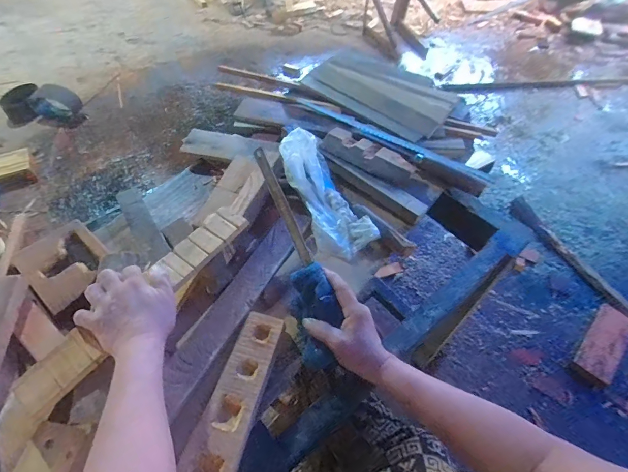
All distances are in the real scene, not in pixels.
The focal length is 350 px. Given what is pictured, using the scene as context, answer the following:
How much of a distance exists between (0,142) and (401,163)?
215.5 centimetres

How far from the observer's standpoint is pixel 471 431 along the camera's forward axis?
0.39 meters

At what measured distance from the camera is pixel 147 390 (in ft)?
1.10

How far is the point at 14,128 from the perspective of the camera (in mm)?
1895

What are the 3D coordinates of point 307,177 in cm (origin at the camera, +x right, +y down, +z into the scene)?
(-1.1, -10.1, 61.3)

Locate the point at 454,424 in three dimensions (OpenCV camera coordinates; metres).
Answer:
(0.159, 0.213, 0.398)

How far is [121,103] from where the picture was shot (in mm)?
2070

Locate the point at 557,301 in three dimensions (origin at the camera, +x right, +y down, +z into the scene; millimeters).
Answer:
(915, 246, 1327)

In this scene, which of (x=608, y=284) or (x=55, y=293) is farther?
(x=608, y=284)

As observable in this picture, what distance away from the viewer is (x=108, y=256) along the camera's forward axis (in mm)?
532

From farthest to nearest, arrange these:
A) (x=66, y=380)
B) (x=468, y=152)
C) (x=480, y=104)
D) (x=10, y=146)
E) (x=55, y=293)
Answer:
1. (x=480, y=104)
2. (x=10, y=146)
3. (x=468, y=152)
4. (x=55, y=293)
5. (x=66, y=380)

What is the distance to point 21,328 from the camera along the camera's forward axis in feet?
1.54

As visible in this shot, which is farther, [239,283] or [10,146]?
[10,146]

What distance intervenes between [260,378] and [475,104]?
2441 millimetres

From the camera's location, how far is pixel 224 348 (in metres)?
0.46

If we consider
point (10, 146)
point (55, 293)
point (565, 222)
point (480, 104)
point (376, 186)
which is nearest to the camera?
point (55, 293)

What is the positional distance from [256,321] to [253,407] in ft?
0.34

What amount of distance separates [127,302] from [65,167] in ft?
5.69

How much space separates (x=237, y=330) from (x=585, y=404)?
3.978 feet

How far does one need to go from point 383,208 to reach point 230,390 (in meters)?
0.38

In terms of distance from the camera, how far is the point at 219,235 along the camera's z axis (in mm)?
503

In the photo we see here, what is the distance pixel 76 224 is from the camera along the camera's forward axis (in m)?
0.58

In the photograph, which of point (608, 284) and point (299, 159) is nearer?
point (299, 159)
